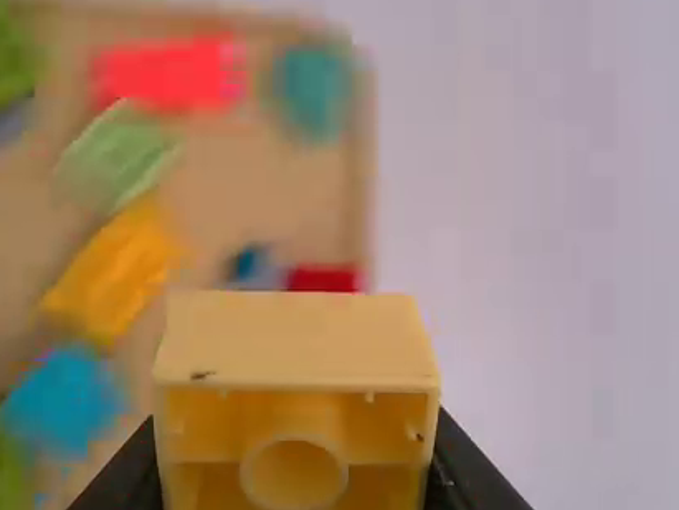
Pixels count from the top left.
Measured in 3D, the distance from the spot at <256, 203> to the spot at <420, 387> is 22 centimeters.
In this image, the depth of the spot at <612, 129> is roughly 34 centimeters.
In this image, the depth of the spot at <81, 296> is roughly 25 centimeters.
For the spot at <256, 203> versus the spot at <256, 500>, closer to the camera is the spot at <256, 500>.
Out of the spot at <633, 27> and the spot at <407, 446>, closest to the camera is the spot at <407, 446>.
